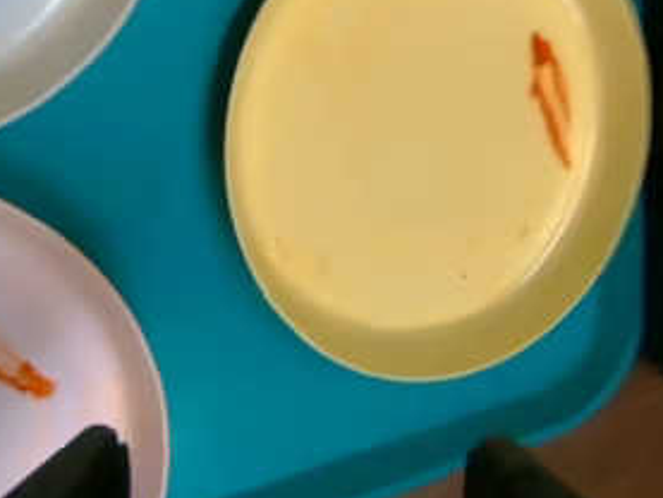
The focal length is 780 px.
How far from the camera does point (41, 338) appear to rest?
0.25 m

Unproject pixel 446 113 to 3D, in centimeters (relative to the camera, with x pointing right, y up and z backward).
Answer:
(4.5, 5.4, -30.8)

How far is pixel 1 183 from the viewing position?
240 millimetres

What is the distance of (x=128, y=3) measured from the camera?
0.746 feet

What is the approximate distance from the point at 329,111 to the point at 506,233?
0.10 metres

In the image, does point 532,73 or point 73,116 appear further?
point 532,73

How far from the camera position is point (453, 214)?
0.32 m

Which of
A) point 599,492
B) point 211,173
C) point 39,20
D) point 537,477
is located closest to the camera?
point 537,477

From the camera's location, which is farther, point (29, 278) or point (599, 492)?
point (599, 492)

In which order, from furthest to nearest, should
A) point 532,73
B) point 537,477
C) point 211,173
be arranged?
point 532,73, point 211,173, point 537,477

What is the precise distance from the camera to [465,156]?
1.039 feet

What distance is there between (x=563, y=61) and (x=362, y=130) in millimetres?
99

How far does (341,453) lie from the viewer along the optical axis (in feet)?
1.07

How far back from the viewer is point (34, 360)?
0.25m

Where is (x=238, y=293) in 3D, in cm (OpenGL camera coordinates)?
(-3.5, -1.6, -28.7)

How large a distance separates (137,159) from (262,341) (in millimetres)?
84

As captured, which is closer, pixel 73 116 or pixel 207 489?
pixel 73 116

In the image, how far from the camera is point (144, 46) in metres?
0.25

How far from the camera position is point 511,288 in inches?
13.49

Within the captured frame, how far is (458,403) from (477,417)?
13mm

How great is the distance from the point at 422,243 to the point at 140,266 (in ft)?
0.37

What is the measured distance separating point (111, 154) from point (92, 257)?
0.116 feet

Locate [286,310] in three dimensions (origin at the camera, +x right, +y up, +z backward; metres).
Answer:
(-0.017, -0.022, -0.283)
